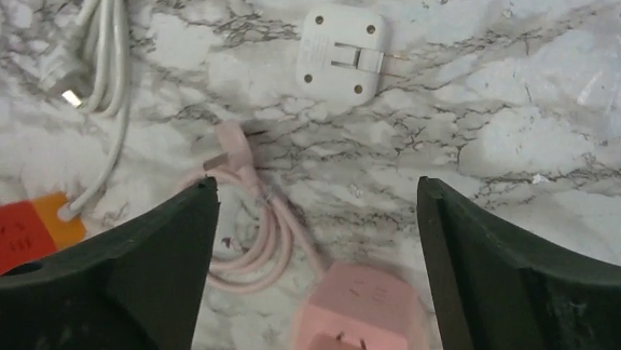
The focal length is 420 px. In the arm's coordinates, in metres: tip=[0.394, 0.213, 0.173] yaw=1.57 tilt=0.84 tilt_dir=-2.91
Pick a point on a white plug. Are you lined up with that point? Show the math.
White plug: at (345, 38)
Spot straight below the gripper: (385, 148)
Error right in the image ≈ -0.024 m
Error up in the image ≈ 0.075 m
Image right, in the arm's axes = (cos(yaw), sin(yaw)) = (cos(1.57), sin(1.57)) = (0.001, 1.000)
Image up, in the arm's axes = (-sin(yaw), cos(yaw)) = (-1.000, 0.001)
Move = error right × image right + error up × image up = -0.024 × (0.001, 1.000) + 0.075 × (-1.000, 0.001) = (-0.075, -0.024) m
Target = tip + move = (0.394, 0.213) + (-0.075, -0.024) = (0.319, 0.189) m
Length of the move = √((-0.075)² + (-0.024)²) = 0.079 m
Lined up (within 0.02 m)? 0.079 ≥ 0.02, so no
